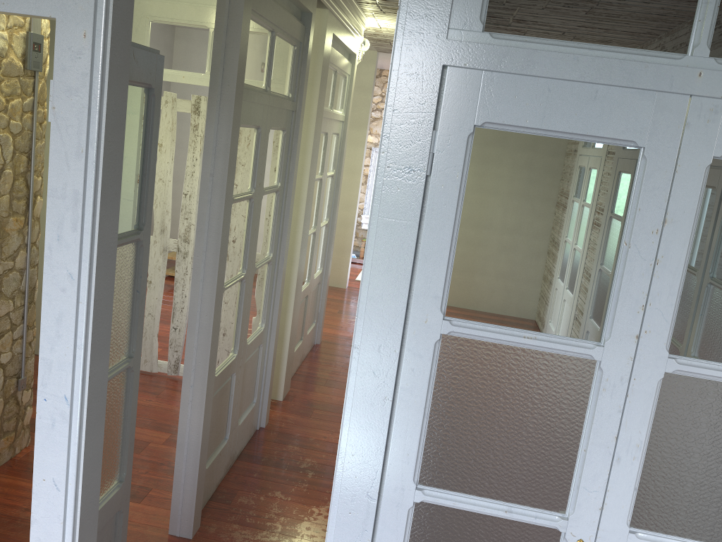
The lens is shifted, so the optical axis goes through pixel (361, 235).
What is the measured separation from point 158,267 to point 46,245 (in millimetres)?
3155

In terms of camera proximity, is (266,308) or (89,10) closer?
(89,10)

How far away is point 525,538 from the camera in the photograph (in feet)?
4.97

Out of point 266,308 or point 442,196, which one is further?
point 266,308

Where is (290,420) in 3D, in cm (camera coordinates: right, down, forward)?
(-48, 128, 431)

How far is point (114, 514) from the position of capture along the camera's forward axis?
212 centimetres

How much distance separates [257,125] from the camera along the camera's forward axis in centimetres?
316

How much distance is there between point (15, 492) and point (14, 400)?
1.61ft

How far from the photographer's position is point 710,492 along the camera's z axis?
1434mm

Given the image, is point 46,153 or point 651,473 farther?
point 46,153

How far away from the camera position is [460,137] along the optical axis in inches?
54.4

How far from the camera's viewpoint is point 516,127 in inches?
53.9

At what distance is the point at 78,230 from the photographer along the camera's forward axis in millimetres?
1534

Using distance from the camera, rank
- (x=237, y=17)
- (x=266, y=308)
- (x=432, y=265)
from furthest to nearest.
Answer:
(x=266, y=308) → (x=237, y=17) → (x=432, y=265)

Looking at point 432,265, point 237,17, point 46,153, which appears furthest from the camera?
point 46,153

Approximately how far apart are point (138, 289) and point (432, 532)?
1180 mm

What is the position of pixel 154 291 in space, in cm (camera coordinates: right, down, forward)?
(-154, 41, 465)

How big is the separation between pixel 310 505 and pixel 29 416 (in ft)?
5.50

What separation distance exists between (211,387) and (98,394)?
1.27m

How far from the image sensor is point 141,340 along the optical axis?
2118 millimetres

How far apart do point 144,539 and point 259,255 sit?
6.72 ft

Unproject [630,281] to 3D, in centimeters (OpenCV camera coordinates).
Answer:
(59, 10, 138)

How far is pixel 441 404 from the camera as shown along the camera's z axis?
1.50 m
